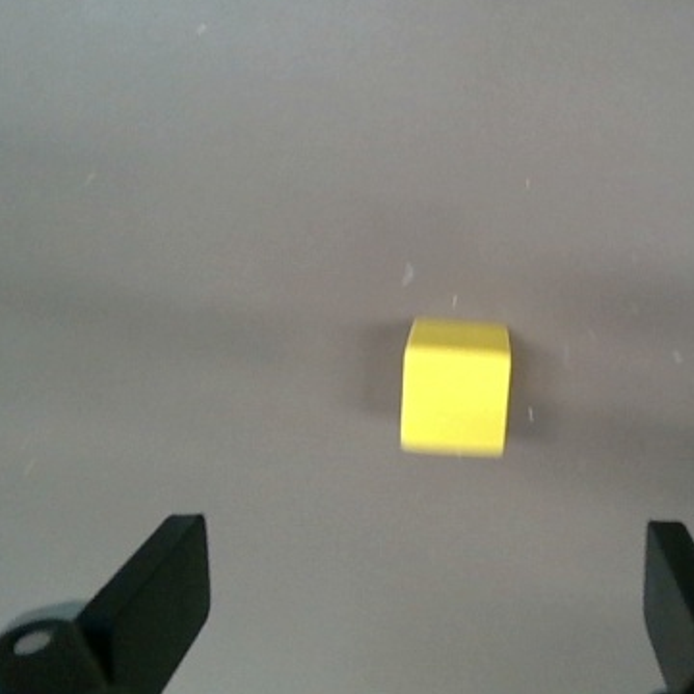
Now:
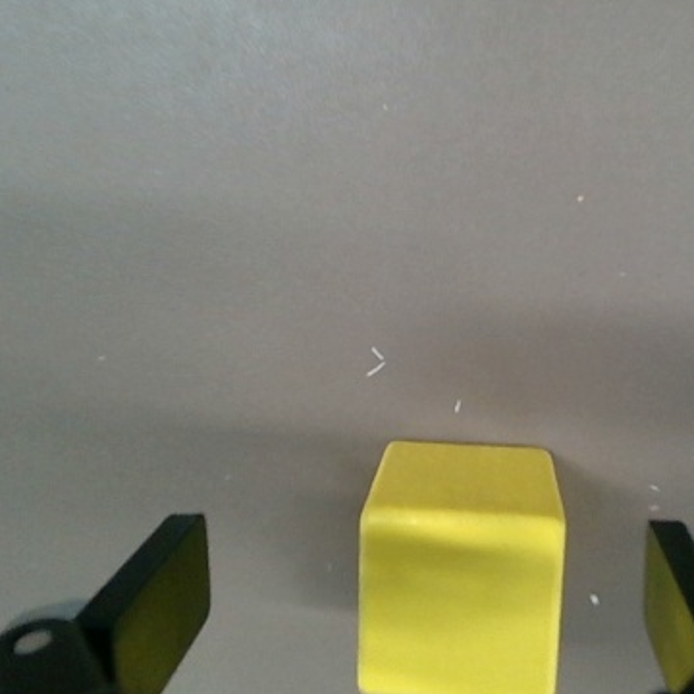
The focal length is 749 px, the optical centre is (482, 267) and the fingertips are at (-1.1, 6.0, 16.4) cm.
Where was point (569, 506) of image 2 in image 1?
[516, 358]
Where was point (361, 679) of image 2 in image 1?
[403, 436]
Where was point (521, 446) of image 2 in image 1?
[491, 323]
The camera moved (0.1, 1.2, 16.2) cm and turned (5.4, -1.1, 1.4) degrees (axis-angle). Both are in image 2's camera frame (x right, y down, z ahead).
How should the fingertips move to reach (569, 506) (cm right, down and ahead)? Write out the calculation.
Same point in image 1: (516, 358)
Lens distortion: small
With the camera's turn undone = (516, 358) rotated by (-5.4, 1.1, -1.4) degrees = (534, 430)
Parallax in y = 430 - 506 = -76 px
Pixels from centre = 430 - 267 = 163 px
Depth = (focal length × move down - pixels from centre × move ahead) / parallax = (749 × 1.2 - 163 × 16.2) / (-76) = (898.8 - 2640.6) / (-76) = -1741.8 / (-76) = 22.9 cm
Right of the camera = (x - centre x) × depth / focal length = (569 - 482) × 22.9 / 749 = 2.7 cm
Down from the camera = (y - centre y) × depth / focal length = (506 - 267) × 22.9 / 749 = 7.3 cm
Offset = (right, down, depth) - fingertips = (2.7, 7.3, 22.9) - (-1.1, 6.0, 16.4) = (3.8, 1.3, 6.5) cm
Between the fingers? no
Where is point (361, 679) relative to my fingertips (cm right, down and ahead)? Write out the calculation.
Same point in image 1: (403, 436)
Lens distortion: small
With the camera's turn undone = (403, 436) rotated by (-5.4, 1.1, -1.4) degrees = (421, 513)
Parallax in y = 513 - 679 = -166 px
Pixels from centre = 513 - 267 = 246 px
Depth = (focal length × move down - pixels from centre × move ahead) / parallax = (749 × 1.2 - 246 × 16.2) / (-166) = (898.8 - 3985.2) / (-166) = -3086.4 / (-166) = 18.6 cm
Right of the camera ≈ -3.0 cm
Down from the camera ≈ 10.4 cm
Offset = (right, down, depth) - fingertips = (-3.0, 10.4, 18.6) - (-1.1, 6.0, 16.4) = (-1.9, 4.4, 2.2) cm
Between the fingers? no
